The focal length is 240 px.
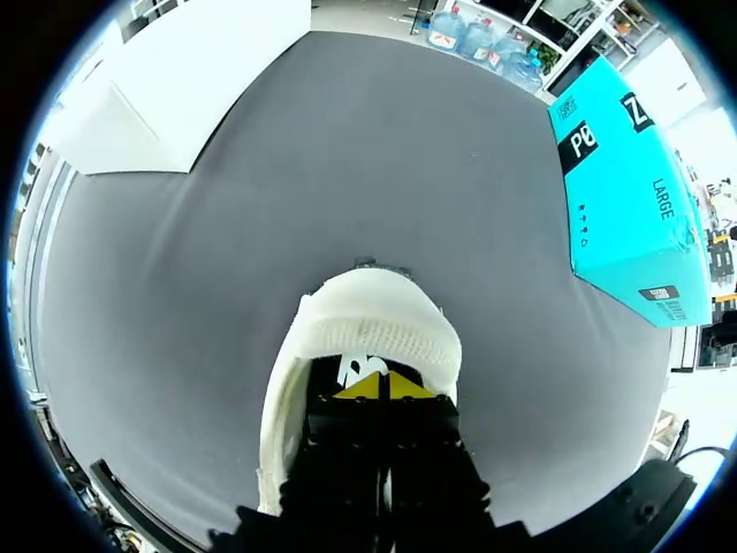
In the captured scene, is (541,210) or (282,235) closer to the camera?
(282,235)

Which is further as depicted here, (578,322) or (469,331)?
(578,322)

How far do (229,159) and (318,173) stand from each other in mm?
90

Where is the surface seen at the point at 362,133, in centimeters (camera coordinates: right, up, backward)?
(-2.1, 13.3, -18.3)

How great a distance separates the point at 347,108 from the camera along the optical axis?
0.185 meters

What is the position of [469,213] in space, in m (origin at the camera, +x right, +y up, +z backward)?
(0.069, 0.058, -0.187)

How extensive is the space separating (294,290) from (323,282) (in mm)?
21

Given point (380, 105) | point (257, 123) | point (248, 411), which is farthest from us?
point (380, 105)

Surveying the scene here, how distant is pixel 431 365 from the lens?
87 millimetres

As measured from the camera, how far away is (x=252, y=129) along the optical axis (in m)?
0.168

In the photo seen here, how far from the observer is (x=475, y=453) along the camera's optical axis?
161mm

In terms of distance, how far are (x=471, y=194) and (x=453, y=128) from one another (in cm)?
7.9

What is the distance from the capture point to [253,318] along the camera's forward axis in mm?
151

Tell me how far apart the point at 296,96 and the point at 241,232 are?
156 millimetres

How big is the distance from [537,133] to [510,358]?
0.282 m

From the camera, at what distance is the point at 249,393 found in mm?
143

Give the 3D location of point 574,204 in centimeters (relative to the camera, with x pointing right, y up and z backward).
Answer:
(21.2, 8.9, -20.1)

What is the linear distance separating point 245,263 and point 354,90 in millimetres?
201

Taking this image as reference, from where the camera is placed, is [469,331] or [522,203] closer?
[469,331]

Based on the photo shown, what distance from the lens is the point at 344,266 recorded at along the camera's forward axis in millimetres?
165

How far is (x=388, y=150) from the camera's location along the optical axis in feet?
0.604

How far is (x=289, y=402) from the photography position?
81 millimetres

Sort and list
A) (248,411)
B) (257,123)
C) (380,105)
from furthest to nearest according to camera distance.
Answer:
(380,105) > (257,123) > (248,411)
